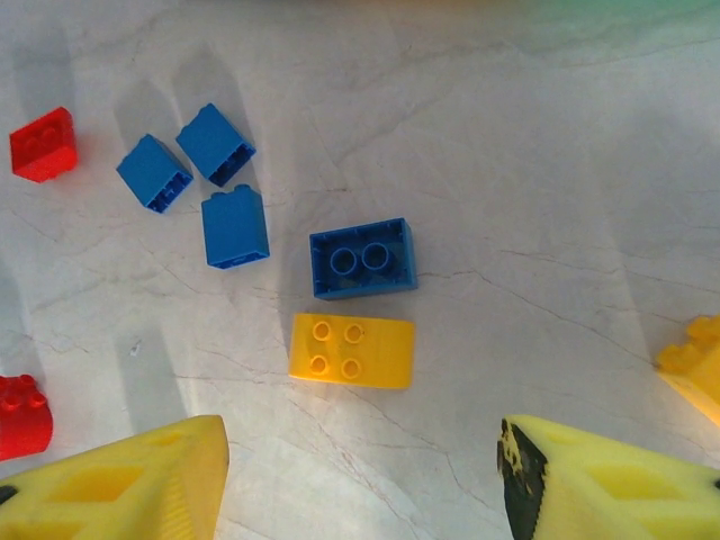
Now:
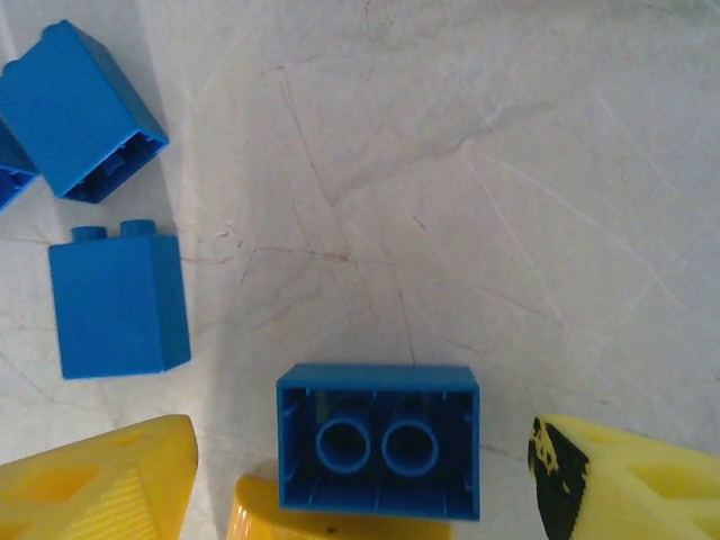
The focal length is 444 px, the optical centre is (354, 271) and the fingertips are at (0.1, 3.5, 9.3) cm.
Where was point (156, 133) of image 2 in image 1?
[250, 146]
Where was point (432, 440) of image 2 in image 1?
[385, 249]
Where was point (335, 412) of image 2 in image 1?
[338, 245]
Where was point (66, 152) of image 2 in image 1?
[210, 157]
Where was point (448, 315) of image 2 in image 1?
[399, 208]
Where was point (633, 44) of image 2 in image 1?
[473, 65]
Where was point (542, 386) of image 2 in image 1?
[452, 235]
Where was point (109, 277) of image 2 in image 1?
[229, 210]
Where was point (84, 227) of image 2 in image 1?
[217, 192]
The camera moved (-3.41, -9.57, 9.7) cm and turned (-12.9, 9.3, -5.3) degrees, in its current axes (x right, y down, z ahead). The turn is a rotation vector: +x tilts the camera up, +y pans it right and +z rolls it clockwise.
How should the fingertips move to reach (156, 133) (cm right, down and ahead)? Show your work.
In image 1: (250, 146)
Lens distortion: small
Corrected for the turn = (250, 146) rotated by (12.9, -9.3, 5.3) degrees = (174, 3)
Disparity in y = 3 - 133 = -130 px
Pixels from centre = 3 - 271 = -268 px
Depth = (focal length * move down - pixels from centre * move ahead) / disparity = (444 * (-9.57) - (-268) * 9.7) / (-130) = (-4249.08 - (-2599.6)) / (-130) = -1649.48 / (-130) = 12.7 cm
Right of the camera = (x - centre x) * depth / focal length = (156 - 354) * 12.7 / 444 = -5.7 cm
Down from the camera = (y - centre y) * depth / focal length = (133 - 271) * 12.7 / 444 = -3.9 cm
Offset = (right, down, depth) - fingertips = (-5.7, -3.9, 12.7) - (0.1, 3.5, 9.3) = (-5.8, -7.4, 3.4) cm
Between the fingers? no
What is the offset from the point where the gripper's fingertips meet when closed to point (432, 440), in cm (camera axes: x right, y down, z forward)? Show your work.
In image 1: (385, 249)
Lens distortion: small
Corrected for the turn = (385, 249) rotated by (12.9, -9.3, 5.3) degrees = (319, 145)
Disparity in y = 145 - 440 = -295 px
Pixels from centre = 145 - 271 = -126 px
Depth = (focal length * move down - pixels from centre * move ahead) / disparity = (444 * (-9.57) - (-126) * 9.7) / (-295) = (-4249.08 - (-1222.2)) / (-295) = -3026.88 / (-295) = 10.3 cm
Right of the camera = (x - centre x) * depth / focal length = (432 - 354) * 10.3 / 444 = 1.8 cm
Down from the camera = (y - centre y) * depth / focal length = (440 - 271) * 10.3 / 444 = 3.9 cm
Offset = (right, down, depth) - fingertips = (1.8, 3.9, 10.3) - (0.1, 3.5, 9.3) = (1.7, 0.4, 1.0) cm
Between the fingers? maybe
